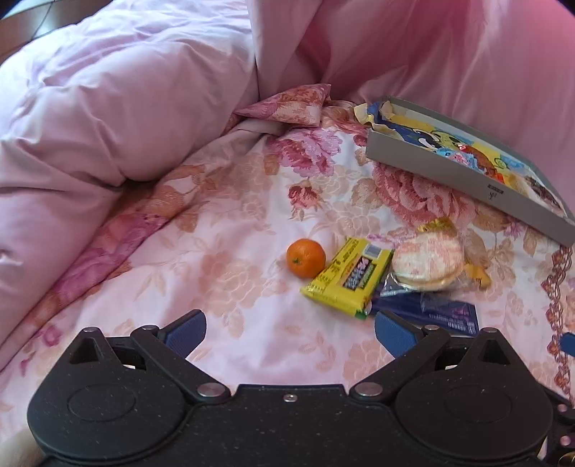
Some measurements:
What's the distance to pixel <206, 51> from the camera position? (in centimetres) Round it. Around 26cm
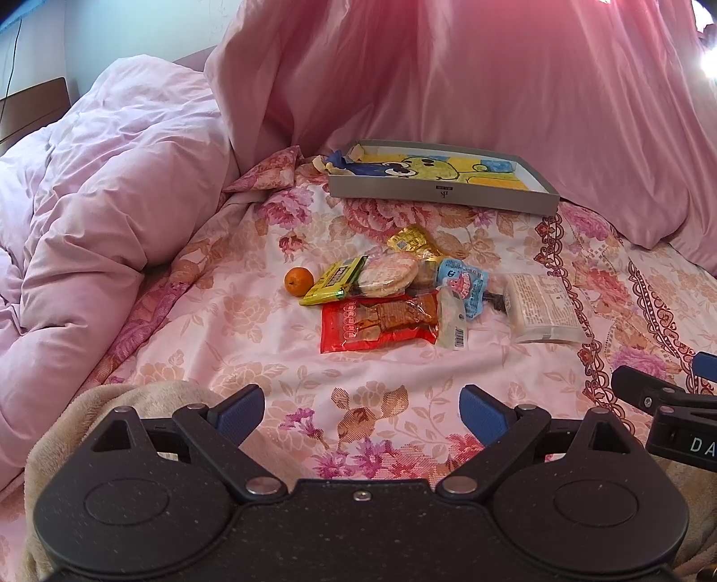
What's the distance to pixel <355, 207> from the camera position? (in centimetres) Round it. Around 50cm
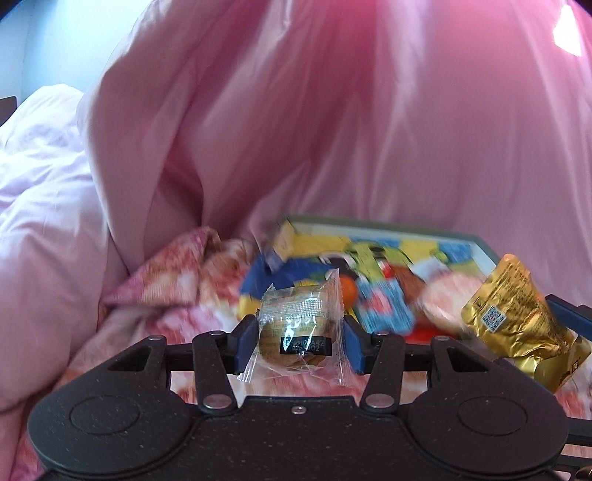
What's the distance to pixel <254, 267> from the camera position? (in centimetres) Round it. Around 28cm
